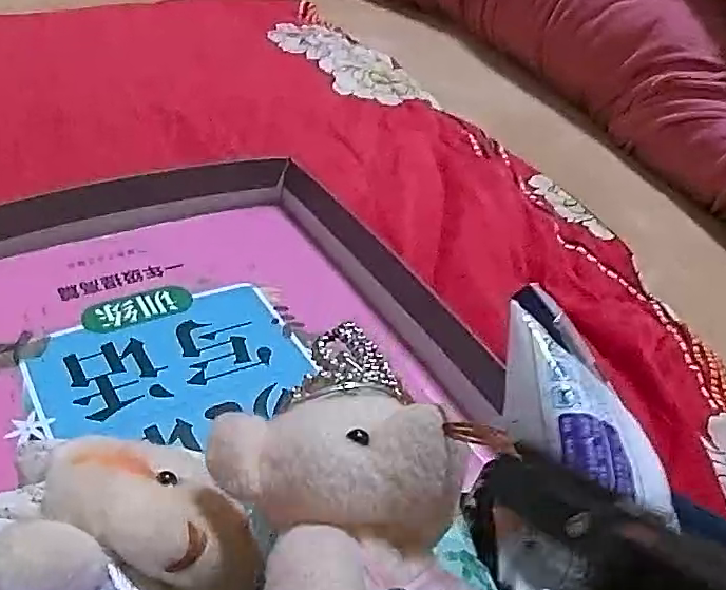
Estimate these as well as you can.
<question>When you look at this photo, can you tell me which of the two, pixel (x=593, y=464) or pixel (x=0, y=376), is positioned farther away from the camera that took it?</question>
<answer>pixel (x=0, y=376)</answer>
<question>Work out how far pixel (x=497, y=62) is from the camera's viewpoint. (in centimetres)</question>
<answer>78.7</answer>
<question>Guess how far pixel (x=604, y=39) is from the lens. (in centimetres)</question>
<answer>62.6</answer>
<question>Camera distance of pixel (x=259, y=508), in centimetres?</question>
<answer>12.2</answer>
